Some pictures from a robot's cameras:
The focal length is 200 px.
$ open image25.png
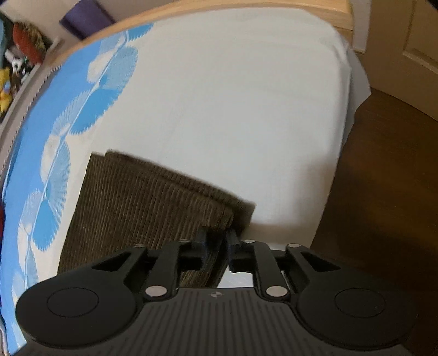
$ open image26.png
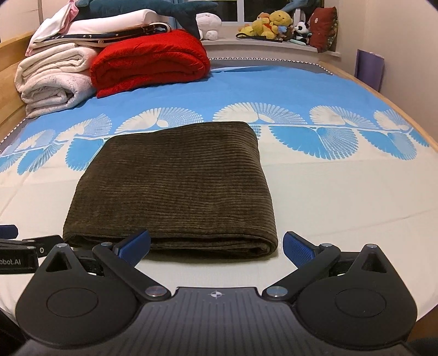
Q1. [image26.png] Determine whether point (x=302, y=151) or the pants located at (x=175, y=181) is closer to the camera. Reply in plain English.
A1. The pants located at (x=175, y=181), it seems.

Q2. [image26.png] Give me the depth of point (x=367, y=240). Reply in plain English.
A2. I'd estimate 10.8 inches.

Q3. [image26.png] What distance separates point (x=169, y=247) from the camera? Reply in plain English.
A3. 10.1 inches from the camera.

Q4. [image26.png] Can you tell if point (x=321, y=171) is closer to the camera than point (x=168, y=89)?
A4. yep

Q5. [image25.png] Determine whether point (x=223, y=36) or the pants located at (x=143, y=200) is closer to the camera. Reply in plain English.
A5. The pants located at (x=143, y=200) is closest.

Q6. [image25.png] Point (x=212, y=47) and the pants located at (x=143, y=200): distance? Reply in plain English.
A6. Looks like 10.0 inches.

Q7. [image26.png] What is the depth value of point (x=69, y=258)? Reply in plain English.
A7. Approximately 2.6 inches.

